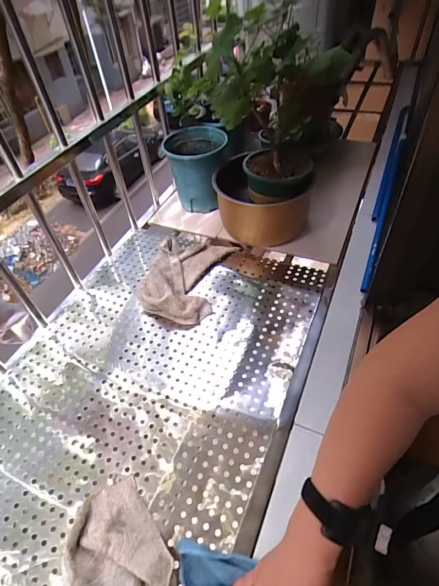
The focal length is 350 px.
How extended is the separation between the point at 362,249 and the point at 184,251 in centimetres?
45.6

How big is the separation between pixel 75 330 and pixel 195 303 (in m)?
0.25

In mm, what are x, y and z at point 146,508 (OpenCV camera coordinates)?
(-105, 307, 507)

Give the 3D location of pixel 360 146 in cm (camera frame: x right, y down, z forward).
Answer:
(45.6, -47.4, 115.2)

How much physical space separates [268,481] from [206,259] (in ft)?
1.53

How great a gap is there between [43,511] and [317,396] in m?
0.45

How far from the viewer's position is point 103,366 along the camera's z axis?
67.0 centimetres

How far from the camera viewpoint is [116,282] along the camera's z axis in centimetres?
80.1

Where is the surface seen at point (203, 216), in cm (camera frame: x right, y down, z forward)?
(-4.2, -20.3, 94.7)

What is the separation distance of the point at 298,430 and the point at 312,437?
0.02 meters

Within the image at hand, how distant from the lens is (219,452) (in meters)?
0.55

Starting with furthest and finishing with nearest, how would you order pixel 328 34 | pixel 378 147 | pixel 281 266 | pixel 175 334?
pixel 378 147 → pixel 328 34 → pixel 281 266 → pixel 175 334

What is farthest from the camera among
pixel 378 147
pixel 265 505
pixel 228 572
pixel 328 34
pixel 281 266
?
pixel 378 147

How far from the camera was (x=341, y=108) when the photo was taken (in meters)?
1.30

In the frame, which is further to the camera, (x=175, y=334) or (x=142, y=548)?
(x=175, y=334)

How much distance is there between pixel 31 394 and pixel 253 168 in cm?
63.5

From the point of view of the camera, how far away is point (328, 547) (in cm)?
35.4

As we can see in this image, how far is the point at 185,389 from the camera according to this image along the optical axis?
627 millimetres

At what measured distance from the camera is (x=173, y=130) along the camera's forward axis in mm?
914

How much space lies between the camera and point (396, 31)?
1.68 m

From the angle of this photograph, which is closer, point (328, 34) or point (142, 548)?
point (142, 548)

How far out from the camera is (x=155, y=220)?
94.9 cm

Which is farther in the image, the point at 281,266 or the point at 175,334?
the point at 281,266
